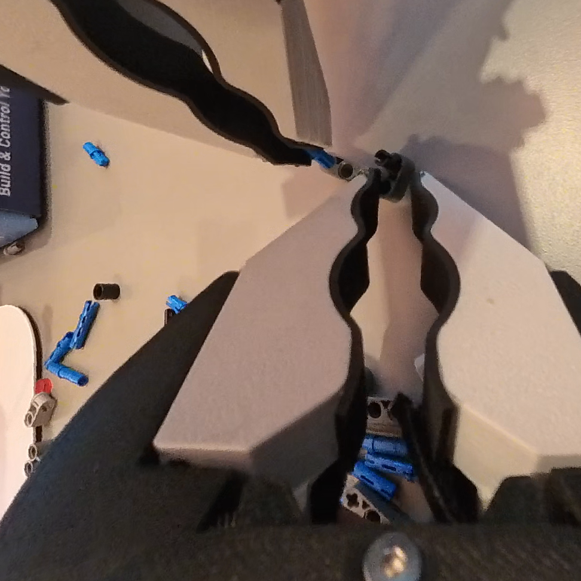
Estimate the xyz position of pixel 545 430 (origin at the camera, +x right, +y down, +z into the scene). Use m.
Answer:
(0.035, 0.019, 0.062)

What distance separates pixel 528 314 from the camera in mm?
79

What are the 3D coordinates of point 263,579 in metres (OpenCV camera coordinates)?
(-0.002, 0.028, 0.054)

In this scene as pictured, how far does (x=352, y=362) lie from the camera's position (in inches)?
3.06

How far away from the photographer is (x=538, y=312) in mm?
79

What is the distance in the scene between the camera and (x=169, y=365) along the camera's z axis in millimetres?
84

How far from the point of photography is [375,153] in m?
0.158

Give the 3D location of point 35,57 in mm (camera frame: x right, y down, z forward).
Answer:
(-50, -49, 108)

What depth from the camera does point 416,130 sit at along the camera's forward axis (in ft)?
0.484

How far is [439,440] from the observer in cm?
7.7

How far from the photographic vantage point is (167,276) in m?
0.225

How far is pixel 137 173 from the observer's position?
241mm
